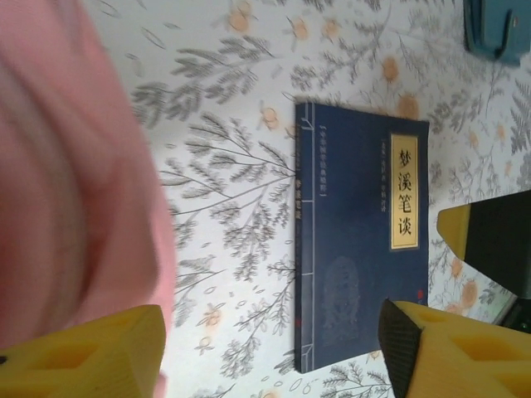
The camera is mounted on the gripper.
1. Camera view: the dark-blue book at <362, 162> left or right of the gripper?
It's right for the dark-blue book at <362, 162>.
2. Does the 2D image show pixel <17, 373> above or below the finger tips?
In the 2D image, pixel <17, 373> is below the finger tips.
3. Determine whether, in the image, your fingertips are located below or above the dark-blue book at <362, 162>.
The fingertips appear below the dark-blue book at <362, 162> in the image.
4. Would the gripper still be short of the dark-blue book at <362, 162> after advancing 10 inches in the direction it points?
No
